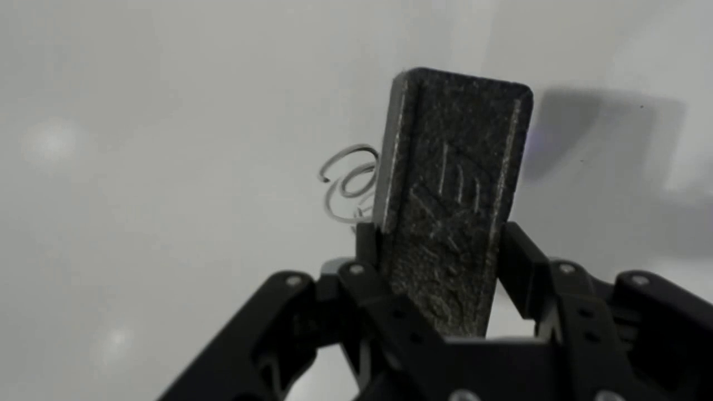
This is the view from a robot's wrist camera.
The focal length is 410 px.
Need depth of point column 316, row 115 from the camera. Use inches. ~11.2 in
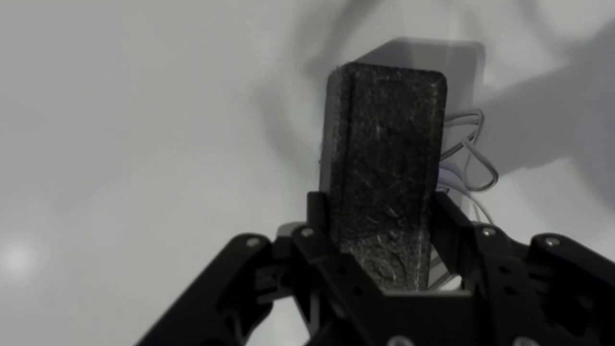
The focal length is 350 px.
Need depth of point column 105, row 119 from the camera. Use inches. ~7.6 in
